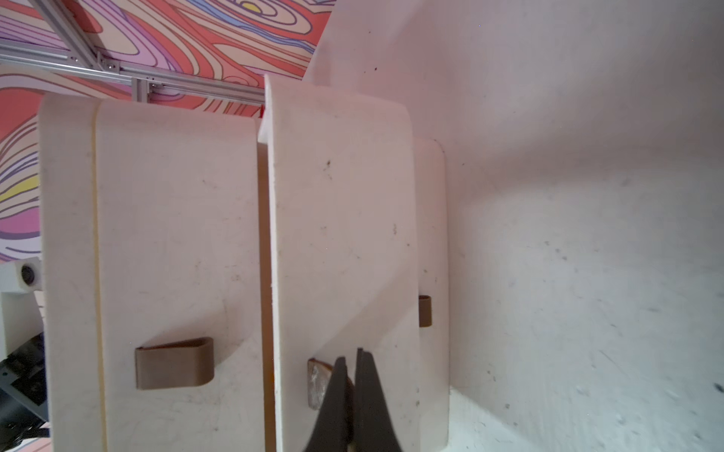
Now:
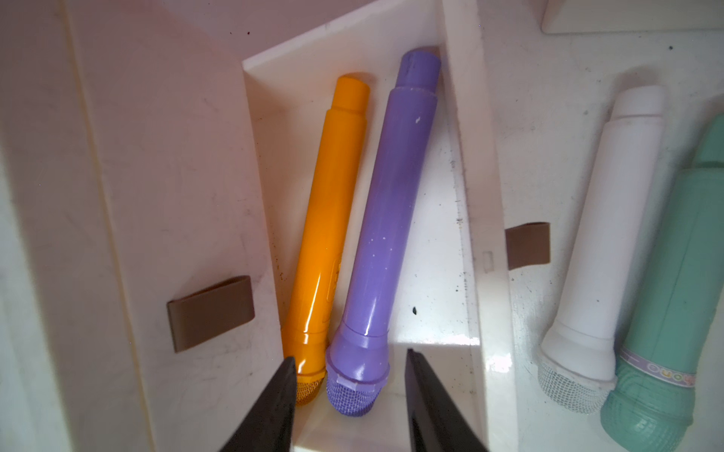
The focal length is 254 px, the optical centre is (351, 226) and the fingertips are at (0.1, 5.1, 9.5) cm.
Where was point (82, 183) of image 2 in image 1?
[84, 259]
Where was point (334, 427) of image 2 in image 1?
out of view
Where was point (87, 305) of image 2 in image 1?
[71, 340]
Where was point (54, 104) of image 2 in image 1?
[76, 212]
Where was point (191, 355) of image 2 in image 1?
[152, 395]
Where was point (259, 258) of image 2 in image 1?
[244, 323]
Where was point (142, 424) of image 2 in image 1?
[98, 434]
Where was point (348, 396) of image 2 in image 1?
out of view
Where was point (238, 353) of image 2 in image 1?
[203, 406]
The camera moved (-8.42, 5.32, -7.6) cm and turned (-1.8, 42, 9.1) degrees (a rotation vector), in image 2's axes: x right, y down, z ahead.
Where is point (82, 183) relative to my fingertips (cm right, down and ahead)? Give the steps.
Match in image 1: (84, 259)
Lens distortion: small
Corrected for the turn = (84, 259) rotated by (1.8, -42, -9.1) degrees = (-6037, 1659)
Shift in x = -6037 - 82 = -6119 px
Pixels from centre = -6037 - 351 = -6388 px
Depth = (focal length · move right - pixels from centre · move ahead) / shift = (254 · (-8.42) - (-6388) · (-7.6)) / (-6119) = (-2138.68 - 48548.8) / (-6119) = -50687.48 / (-6119) = 8.3 cm
Right of the camera = (x - centre x) · depth / focal length = (82 - 351) · 8.3 / 254 = -8.8 cm
Down from the camera = (y - centre y) · depth / focal length = (183 - 226) · 8.3 / 254 = -1.4 cm
From the fingertips = (right, down, depth) - fingertips = (-8.8, -1.4, 8.3) - (0.1, 5.1, 9.5) = (-8.9, -6.5, -1.2) cm
Would closing now pinch that exact spot? no
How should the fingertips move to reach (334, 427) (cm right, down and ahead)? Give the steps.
Match in image 1: out of view, so can't triangulate
Depth by eye ≈ 18.1 cm
Right of the camera ≈ -1.2 cm
Down from the camera ≈ 13.4 cm
From the fingertips = (right, down, depth) - fingertips = (-1.2, 13.4, 18.1) - (0.1, 5.1, 9.5) = (-1.3, 8.3, 8.6) cm
Would closing now pinch that exact spot? no
